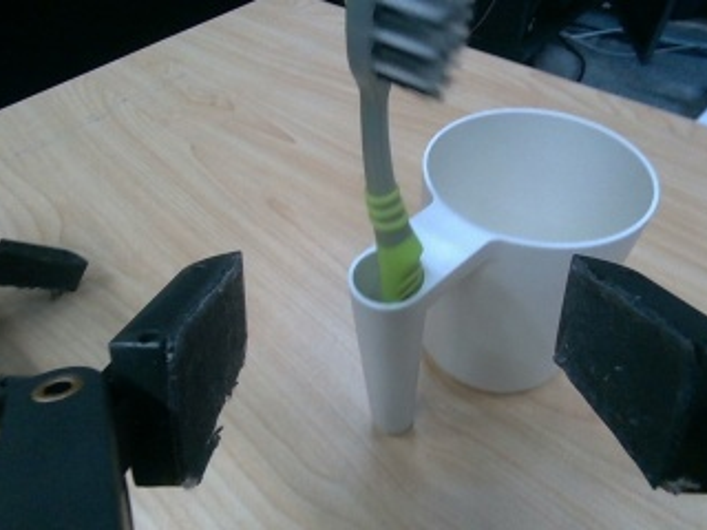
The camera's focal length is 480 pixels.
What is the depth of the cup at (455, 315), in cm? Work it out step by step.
Actual size ≈ 14.5 cm
Opposite edges: (385, 429), (578, 117)
Apparent size = √((578 - 385)² + (429 - 117)²) = 367 px
Distance from the camera = focal length × actual size / apparent size = 480 × 14.5 / 367 = 19.0 cm
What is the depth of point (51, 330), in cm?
25.3
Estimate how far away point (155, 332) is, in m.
0.069
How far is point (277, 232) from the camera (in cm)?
28.9
